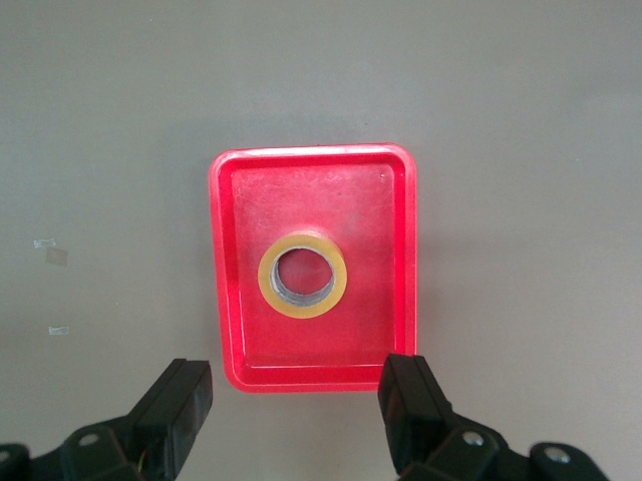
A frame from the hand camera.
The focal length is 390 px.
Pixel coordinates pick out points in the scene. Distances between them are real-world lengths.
Point (x=66, y=339) and point (x=624, y=451) are 84.5 cm apart.
When point (x=329, y=155) and point (x=624, y=451) are compared by distance to the camera, the closer is point (x=329, y=155).
The camera sees point (x=66, y=339) at a depth of 57.3 cm.
